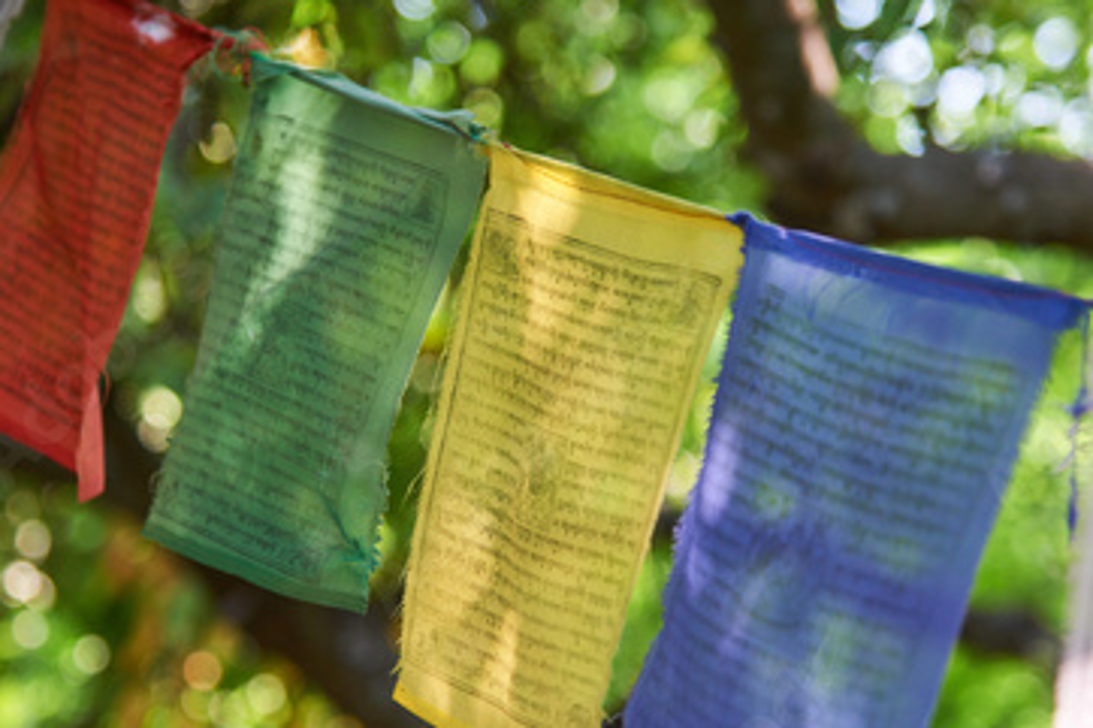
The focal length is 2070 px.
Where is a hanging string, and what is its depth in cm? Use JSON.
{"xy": [1076, 424], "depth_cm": 75.4}
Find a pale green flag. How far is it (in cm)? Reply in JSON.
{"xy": [315, 330], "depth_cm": 93.4}
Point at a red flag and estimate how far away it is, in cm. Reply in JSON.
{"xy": [73, 212], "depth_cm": 102.2}
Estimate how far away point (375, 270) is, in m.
0.919
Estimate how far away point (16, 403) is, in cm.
104.9
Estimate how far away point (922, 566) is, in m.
0.771
